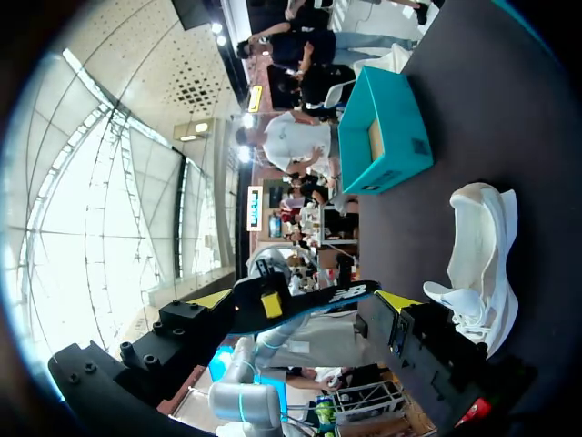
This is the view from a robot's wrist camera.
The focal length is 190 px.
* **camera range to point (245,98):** 17.9 feet
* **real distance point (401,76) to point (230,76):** 20.9 feet
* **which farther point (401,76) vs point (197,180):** point (197,180)
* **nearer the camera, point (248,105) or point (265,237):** point (248,105)
